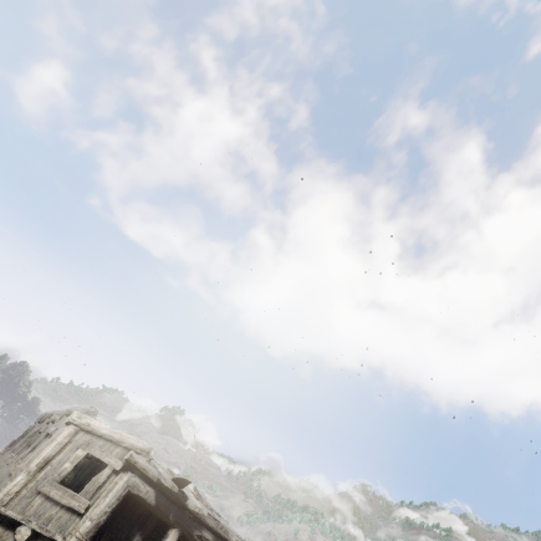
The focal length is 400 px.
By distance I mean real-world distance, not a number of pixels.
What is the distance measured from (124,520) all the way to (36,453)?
4238mm

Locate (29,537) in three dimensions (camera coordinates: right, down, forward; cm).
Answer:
(-602, 685, 982)

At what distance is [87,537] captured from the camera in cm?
1024

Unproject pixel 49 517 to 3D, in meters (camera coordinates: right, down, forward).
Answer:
(-5.71, 6.58, 10.19)

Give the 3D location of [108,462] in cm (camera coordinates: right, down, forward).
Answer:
(-457, 562, 1123)

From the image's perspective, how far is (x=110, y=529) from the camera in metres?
12.4

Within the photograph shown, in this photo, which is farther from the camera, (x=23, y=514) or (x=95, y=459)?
(x=95, y=459)

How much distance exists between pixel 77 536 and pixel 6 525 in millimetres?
1641

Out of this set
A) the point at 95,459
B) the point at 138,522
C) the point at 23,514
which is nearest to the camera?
the point at 23,514

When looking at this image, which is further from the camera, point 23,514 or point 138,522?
point 138,522

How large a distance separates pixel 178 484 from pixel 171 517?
102 centimetres

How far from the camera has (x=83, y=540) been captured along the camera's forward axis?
10118 mm

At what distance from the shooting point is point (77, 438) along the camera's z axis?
1114cm

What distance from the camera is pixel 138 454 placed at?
11.8 m

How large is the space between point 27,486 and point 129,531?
168 inches

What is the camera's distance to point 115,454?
1146cm

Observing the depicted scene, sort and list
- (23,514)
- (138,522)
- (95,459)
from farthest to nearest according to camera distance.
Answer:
(95,459) → (138,522) → (23,514)

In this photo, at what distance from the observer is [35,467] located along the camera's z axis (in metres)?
10.3

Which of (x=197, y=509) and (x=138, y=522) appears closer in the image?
(x=197, y=509)

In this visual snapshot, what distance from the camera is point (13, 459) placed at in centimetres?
1255

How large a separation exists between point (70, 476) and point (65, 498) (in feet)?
21.7

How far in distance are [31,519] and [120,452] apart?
8.12ft

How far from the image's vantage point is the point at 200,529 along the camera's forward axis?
463 inches
